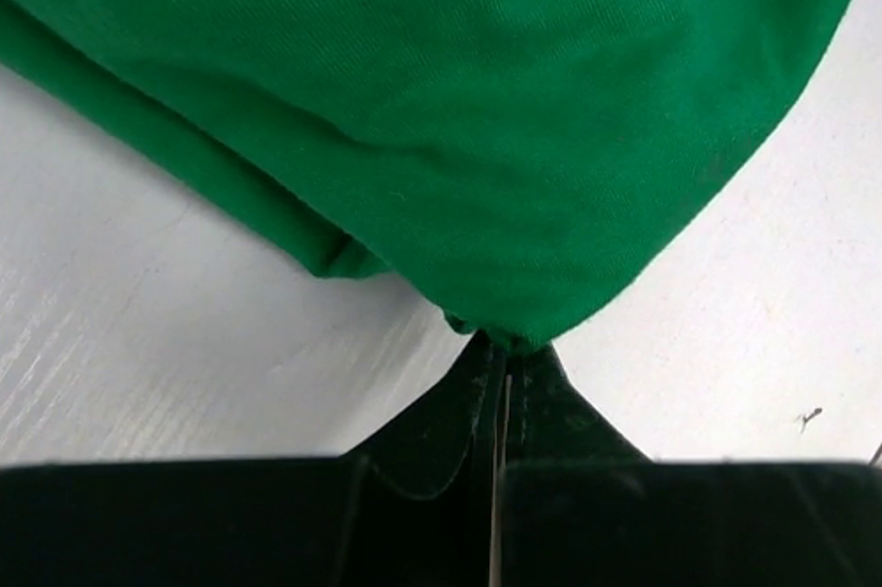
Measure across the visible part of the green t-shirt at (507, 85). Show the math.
Actual span ≈ 13.6 cm
Edge pixels: (41, 85), (803, 85)
Span in pixels = 803 - 41 = 762 px
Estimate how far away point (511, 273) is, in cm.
11.5
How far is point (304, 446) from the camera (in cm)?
15.8
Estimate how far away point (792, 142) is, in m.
0.219
